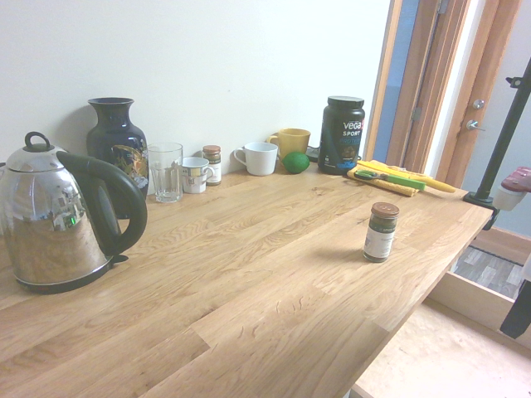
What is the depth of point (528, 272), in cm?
30.8
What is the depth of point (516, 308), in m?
0.363
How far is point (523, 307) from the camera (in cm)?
35.7
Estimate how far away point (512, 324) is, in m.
0.374
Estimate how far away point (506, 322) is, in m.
0.379
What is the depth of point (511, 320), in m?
0.373
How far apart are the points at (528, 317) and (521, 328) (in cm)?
2.1
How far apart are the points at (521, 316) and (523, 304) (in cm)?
1.7
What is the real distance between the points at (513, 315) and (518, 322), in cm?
1.0
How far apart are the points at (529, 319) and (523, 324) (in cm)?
1.1
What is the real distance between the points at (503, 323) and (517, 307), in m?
0.033
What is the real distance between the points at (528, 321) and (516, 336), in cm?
3.0
